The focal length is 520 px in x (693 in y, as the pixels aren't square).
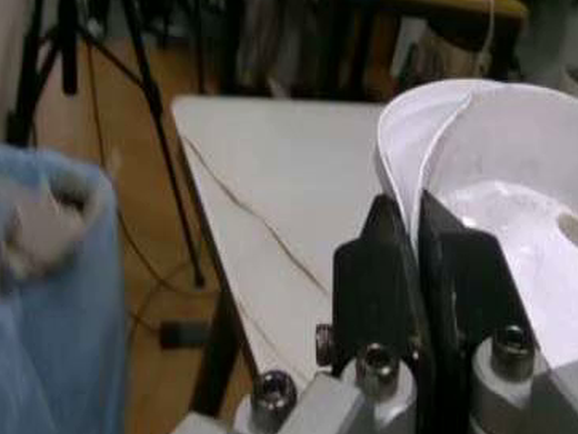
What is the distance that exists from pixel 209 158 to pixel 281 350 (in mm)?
216

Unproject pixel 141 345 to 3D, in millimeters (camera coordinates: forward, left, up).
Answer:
(1402, 378, -250)

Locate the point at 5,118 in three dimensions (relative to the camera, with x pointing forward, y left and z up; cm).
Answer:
(107.8, 54.7, 14.4)

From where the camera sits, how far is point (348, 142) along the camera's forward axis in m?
0.64

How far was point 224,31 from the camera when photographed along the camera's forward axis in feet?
7.49

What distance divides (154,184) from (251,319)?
5.189ft

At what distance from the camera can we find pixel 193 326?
144.5cm

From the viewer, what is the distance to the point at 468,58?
2.30m

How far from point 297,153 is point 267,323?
224 mm

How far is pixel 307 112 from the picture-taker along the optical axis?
2.201 feet

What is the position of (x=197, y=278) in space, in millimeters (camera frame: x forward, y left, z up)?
(1571, 264, -135)

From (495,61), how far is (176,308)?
1243mm

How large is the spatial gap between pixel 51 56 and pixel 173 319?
603 mm

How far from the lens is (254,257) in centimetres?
44.6

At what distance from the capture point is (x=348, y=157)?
0.61 meters

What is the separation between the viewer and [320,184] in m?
0.55

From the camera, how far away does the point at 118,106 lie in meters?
2.25
